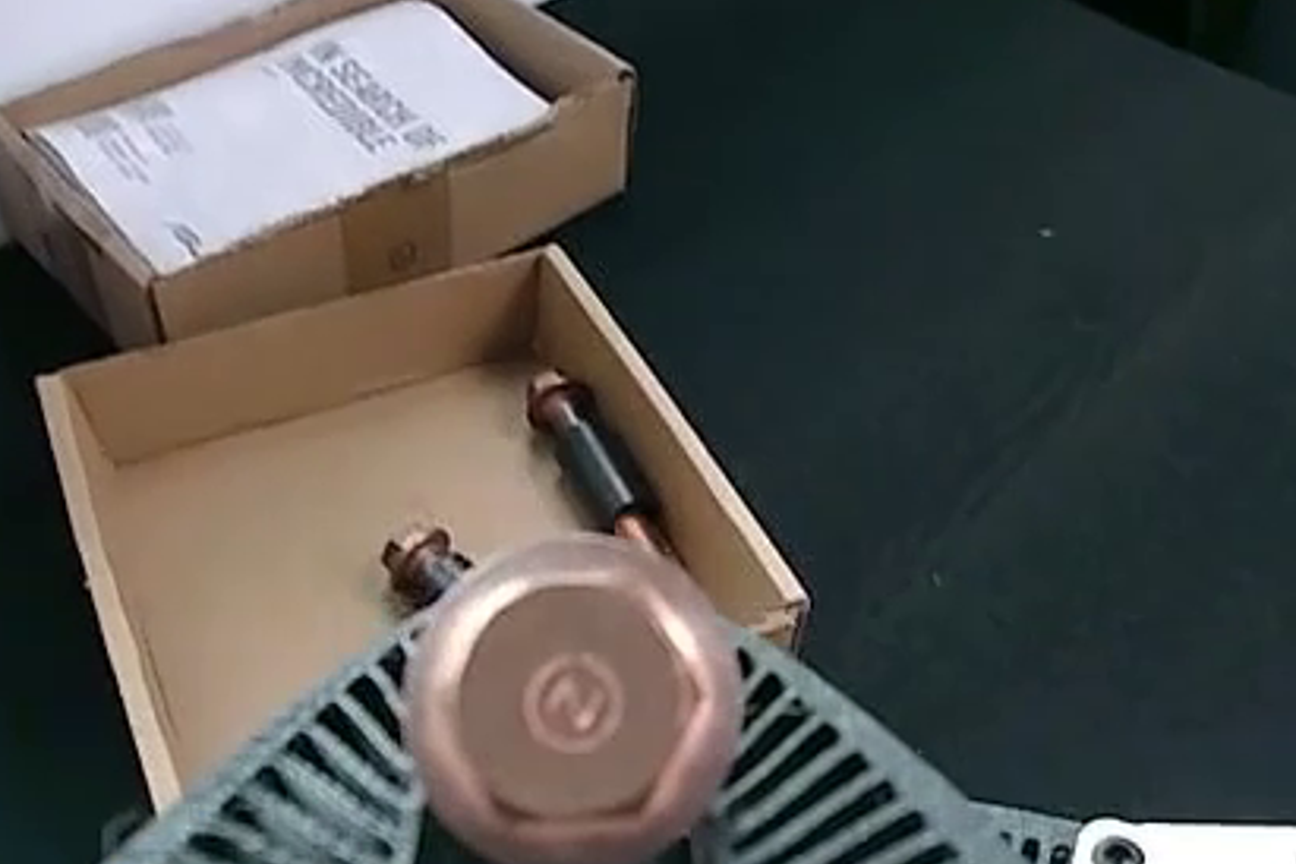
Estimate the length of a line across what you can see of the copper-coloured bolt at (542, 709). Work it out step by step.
Physical size ≈ 2.2 cm
Endpoints: (408, 709), (739, 709)
Apparent size = 739 - 408 = 331 px
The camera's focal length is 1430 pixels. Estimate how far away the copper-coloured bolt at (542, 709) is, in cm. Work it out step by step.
Distance = focal length * physical size / apparent size = 1430 * 2.2 / 331 = 9.5 cm
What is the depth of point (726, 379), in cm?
52.0
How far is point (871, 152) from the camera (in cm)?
61.7
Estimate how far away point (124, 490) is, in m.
0.466
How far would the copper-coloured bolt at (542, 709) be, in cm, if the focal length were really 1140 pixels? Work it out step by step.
Distance = focal length * physical size / apparent size = 1140 * 2.2 / 331 = 7.6 cm
